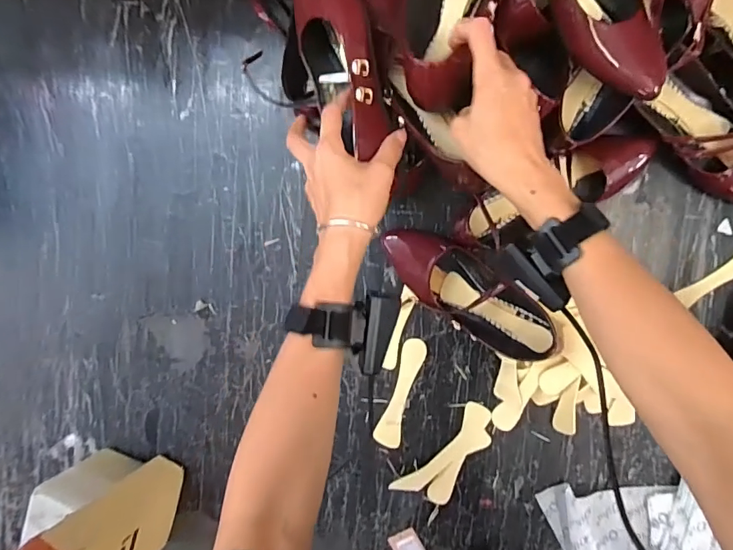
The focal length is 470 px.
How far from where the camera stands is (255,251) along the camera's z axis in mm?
621

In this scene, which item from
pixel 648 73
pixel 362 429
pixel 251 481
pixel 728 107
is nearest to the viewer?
pixel 251 481

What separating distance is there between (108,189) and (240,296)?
216mm

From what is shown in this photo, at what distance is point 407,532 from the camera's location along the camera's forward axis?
63.6 cm

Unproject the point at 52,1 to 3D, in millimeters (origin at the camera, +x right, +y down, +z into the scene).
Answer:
(-387, -339, 620)

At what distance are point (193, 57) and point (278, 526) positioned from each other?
1.779 ft

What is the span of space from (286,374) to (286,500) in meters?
0.09

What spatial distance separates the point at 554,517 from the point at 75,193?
0.75 metres

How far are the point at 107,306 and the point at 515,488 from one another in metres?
0.59

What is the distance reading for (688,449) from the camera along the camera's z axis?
11.32 inches

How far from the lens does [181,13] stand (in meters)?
0.60

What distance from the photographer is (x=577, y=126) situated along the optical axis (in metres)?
0.49

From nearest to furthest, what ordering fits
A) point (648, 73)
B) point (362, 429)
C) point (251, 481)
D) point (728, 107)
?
point (251, 481) < point (648, 73) < point (728, 107) < point (362, 429)

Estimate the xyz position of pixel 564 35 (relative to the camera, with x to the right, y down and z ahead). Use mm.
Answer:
(185, -223, 425)

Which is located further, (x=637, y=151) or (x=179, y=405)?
(x=179, y=405)

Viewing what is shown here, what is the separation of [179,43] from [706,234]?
68.2cm

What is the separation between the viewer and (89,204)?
64.2cm

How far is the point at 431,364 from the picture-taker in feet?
1.97

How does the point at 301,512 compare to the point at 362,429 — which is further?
the point at 362,429

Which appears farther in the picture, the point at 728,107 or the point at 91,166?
the point at 91,166

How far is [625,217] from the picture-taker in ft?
1.78

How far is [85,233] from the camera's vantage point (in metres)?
0.65

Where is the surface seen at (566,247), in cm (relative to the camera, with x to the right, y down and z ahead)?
(14.6, -2.0, 33.1)
